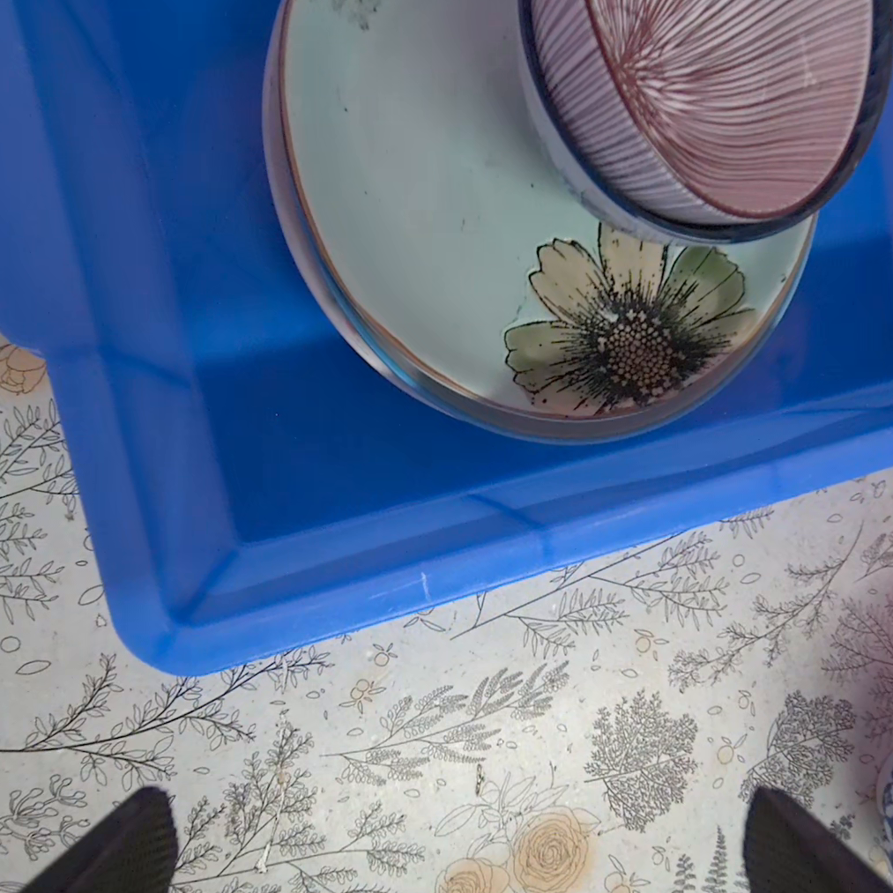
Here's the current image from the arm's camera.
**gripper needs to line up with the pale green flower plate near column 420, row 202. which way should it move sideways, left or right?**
left

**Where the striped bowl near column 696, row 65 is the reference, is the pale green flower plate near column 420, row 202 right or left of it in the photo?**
left

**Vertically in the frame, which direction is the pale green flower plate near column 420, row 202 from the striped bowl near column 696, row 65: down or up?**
down

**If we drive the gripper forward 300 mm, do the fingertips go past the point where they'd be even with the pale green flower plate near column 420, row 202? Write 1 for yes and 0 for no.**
1

